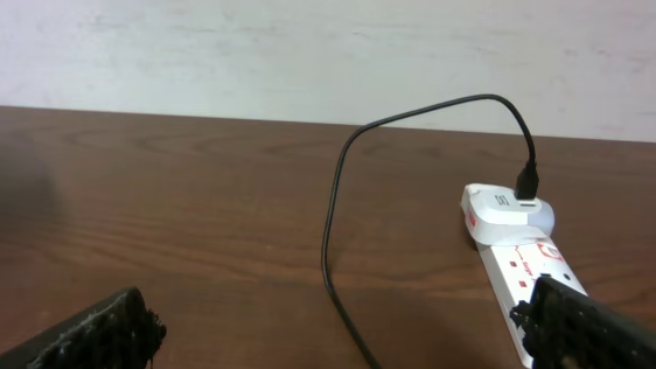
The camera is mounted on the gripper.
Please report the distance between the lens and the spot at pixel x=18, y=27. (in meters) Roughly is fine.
0.58 m.
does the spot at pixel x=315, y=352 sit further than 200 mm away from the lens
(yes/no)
yes
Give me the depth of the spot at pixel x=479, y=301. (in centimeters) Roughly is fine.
I'd estimate 31 cm.
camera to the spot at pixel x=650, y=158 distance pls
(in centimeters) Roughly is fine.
The spot at pixel x=650, y=158 sits about 51 cm away.
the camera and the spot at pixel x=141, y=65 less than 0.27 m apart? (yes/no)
no
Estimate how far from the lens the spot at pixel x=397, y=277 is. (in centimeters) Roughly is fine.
Estimated at 33 cm.
